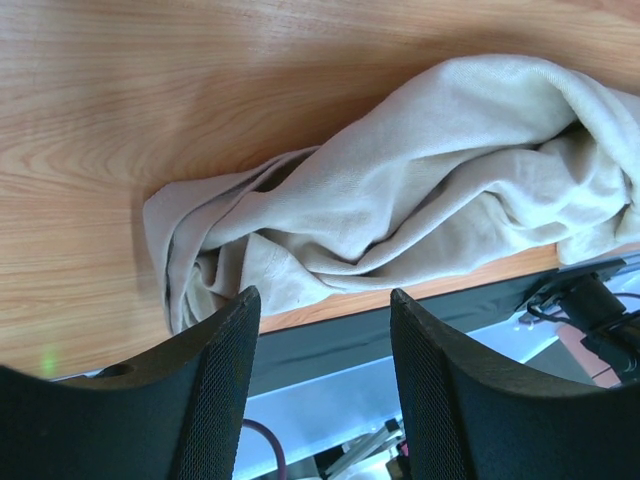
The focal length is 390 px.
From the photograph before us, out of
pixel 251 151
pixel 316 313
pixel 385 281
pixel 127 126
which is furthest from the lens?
pixel 316 313

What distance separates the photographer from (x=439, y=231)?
0.688 ft

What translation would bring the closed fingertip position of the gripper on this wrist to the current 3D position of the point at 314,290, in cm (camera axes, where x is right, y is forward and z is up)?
(-0.5, 4.9, -0.4)

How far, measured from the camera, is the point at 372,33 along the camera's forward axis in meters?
0.150

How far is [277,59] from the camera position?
0.144m

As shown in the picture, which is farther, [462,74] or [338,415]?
[338,415]

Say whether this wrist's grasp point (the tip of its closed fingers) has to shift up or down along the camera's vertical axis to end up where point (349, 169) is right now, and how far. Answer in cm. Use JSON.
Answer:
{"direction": "up", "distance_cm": 4.8}

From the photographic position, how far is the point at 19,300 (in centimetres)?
18.4

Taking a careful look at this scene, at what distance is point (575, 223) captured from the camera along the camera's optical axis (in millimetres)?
249

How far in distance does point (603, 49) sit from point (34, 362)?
366 mm

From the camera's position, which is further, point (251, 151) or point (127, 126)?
point (251, 151)

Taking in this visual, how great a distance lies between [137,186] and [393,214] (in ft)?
0.371

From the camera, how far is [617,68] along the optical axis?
0.227 metres

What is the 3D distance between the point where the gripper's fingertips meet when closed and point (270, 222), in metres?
0.037

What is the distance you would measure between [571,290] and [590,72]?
0.389 m

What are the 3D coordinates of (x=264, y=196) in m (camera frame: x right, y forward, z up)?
(-0.024, 0.153, 0.018)

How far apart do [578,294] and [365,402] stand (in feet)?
1.120

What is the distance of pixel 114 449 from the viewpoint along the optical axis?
0.175ft

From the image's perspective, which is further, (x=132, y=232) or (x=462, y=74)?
(x=132, y=232)

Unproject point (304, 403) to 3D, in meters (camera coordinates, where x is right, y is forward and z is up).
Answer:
(-0.028, 0.482, -0.199)

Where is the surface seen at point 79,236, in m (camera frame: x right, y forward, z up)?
(-0.109, 0.170, 0.003)

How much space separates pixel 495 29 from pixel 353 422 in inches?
26.28

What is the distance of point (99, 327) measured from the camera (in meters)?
0.224

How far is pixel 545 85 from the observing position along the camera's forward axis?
0.578 ft

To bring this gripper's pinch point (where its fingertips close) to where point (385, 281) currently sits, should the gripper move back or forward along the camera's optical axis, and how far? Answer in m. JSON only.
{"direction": "forward", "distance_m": 0.053}

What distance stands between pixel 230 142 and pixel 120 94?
44 millimetres

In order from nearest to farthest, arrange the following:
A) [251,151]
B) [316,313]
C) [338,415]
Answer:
1. [251,151]
2. [316,313]
3. [338,415]
